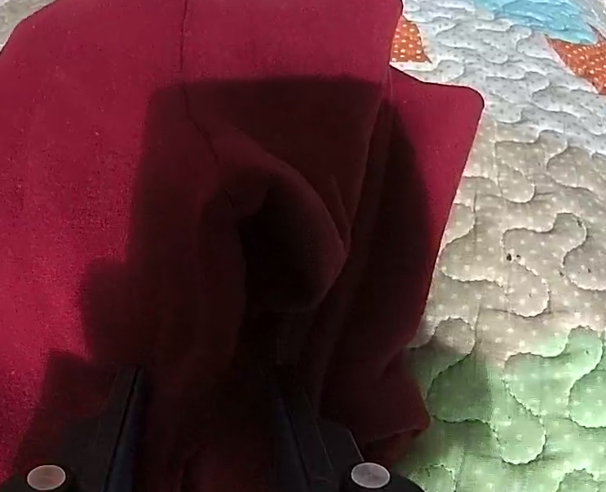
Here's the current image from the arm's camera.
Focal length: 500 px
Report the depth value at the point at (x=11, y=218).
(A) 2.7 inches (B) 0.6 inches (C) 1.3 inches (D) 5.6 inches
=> D
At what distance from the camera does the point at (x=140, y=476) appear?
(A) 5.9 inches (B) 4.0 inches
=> B
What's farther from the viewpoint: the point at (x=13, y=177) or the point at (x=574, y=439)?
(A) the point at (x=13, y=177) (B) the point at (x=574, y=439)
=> A
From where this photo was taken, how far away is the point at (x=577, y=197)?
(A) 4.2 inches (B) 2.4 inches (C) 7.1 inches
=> C
